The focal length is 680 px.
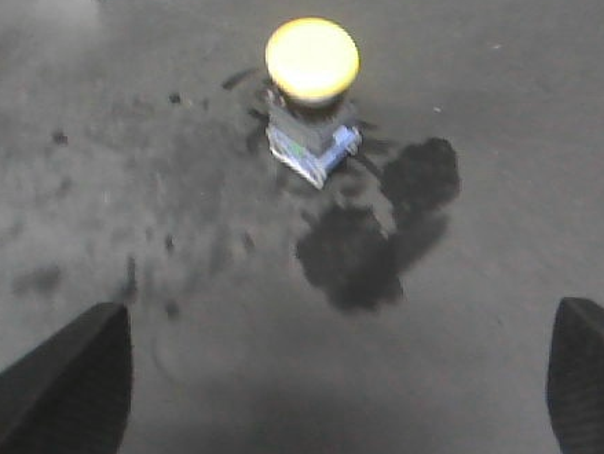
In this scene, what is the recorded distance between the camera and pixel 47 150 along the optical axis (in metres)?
0.353

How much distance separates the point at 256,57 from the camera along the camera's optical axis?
1.253 feet

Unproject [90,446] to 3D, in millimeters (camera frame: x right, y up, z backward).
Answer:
(-31, -32, -105)

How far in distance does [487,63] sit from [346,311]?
0.170 m

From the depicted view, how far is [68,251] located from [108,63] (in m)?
0.114

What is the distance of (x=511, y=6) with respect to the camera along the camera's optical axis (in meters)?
0.399

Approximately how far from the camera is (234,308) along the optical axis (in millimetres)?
311

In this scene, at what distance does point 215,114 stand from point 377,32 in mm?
109

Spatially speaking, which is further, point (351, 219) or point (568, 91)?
point (568, 91)

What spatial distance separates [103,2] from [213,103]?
0.102 meters

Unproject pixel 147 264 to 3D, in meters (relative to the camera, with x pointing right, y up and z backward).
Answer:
(-0.071, -0.017, -0.322)

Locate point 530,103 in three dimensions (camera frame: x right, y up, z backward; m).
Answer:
(0.125, 0.067, -0.364)

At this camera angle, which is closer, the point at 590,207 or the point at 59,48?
the point at 590,207

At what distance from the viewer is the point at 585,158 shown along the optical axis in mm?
346

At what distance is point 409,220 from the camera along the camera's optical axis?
331 millimetres

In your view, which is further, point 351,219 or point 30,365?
point 351,219

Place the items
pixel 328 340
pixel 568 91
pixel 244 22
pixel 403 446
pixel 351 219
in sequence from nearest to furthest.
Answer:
pixel 403 446, pixel 328 340, pixel 351 219, pixel 568 91, pixel 244 22

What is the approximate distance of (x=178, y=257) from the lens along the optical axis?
32.3 cm

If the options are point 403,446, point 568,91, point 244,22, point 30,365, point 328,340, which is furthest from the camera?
point 244,22

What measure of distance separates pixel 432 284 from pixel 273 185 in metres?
0.093

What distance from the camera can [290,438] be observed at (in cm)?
28.4

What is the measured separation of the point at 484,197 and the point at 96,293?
18.9cm

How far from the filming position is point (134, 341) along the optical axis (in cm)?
30.5
